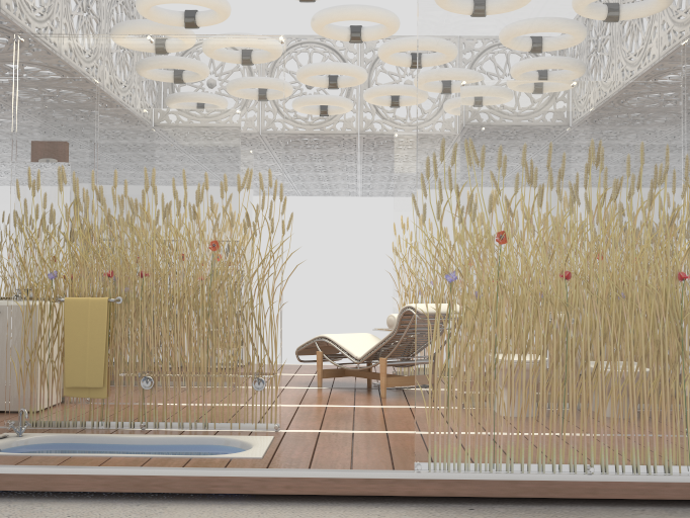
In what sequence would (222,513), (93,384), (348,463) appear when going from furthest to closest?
(93,384) → (348,463) → (222,513)

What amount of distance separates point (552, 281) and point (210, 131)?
2542mm

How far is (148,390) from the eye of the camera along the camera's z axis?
5870 millimetres

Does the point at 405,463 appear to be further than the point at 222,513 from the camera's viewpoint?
Yes

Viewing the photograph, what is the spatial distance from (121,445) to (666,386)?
3200mm

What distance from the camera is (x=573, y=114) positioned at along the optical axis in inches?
182

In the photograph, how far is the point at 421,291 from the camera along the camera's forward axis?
4.61 meters

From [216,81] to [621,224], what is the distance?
111 inches

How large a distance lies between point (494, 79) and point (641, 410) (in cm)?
186

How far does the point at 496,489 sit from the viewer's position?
15.1ft

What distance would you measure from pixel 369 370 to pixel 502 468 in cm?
422

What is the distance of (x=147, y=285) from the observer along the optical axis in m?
5.89

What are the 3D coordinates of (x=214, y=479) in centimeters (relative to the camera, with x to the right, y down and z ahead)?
(-67, 113, 462)

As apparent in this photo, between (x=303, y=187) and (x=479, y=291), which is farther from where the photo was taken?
(x=303, y=187)

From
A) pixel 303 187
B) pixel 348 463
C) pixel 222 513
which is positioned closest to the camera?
pixel 222 513

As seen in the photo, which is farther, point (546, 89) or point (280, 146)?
point (280, 146)

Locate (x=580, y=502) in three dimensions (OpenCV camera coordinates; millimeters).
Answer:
(1228, 1270, 4694)

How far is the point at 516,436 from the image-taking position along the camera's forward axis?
4584mm

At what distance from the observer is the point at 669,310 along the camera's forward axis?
4.59 meters

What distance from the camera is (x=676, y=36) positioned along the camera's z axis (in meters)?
4.63

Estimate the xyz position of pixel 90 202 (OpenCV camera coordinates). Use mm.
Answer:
(-1678, -370, 5916)

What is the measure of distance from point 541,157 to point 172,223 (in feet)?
8.26

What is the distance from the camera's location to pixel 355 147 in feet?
39.1
